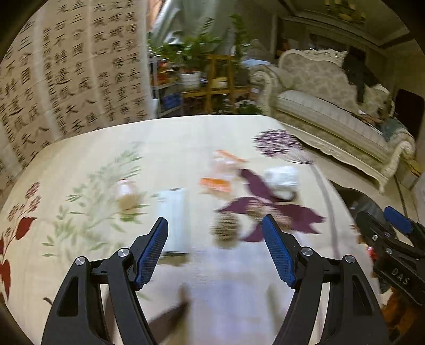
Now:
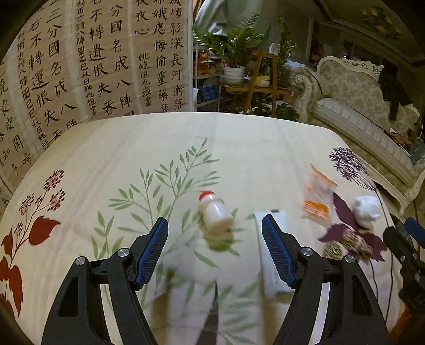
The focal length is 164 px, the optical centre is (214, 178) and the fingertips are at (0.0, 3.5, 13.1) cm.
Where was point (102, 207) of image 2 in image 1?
[62, 201]
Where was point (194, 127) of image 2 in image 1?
[132, 135]
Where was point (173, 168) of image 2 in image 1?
[109, 168]
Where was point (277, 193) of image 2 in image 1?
[184, 176]
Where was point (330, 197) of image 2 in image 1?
[234, 173]
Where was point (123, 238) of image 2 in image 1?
[72, 218]
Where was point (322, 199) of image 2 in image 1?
[221, 175]
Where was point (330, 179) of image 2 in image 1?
[241, 157]
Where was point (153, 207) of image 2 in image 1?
[92, 196]
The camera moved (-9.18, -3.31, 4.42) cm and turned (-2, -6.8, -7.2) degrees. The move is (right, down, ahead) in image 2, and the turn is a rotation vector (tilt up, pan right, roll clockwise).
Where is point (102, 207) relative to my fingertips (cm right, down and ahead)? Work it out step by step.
Match in image 1: (62, 201)
Lens distortion: too large to triangulate
Depth by eye ≈ 16.1 cm
Right of the camera ≈ -13.5 cm
Down from the camera ≈ 3.5 cm
Offset = (right, down, depth) - fingertips = (-13.5, 3.5, 16.1) - (0.0, 3.5, 13.1) = (-13.5, 0.0, 3.0) cm
Would closing now pinch that exact spot? no
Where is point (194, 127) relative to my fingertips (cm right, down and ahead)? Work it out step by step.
Match in image 1: (132, 135)
Lens distortion: too large to triangulate
Depth by eye ≈ 29.1 cm
Right of the camera ≈ -3.8 cm
Down from the camera ≈ -9.5 cm
Offset = (right, down, depth) - fingertips = (-3.8, -9.5, 29.1) - (0.0, 3.5, 13.1) = (-3.8, -13.0, 16.0) cm
Would closing now pinch that exact spot? no
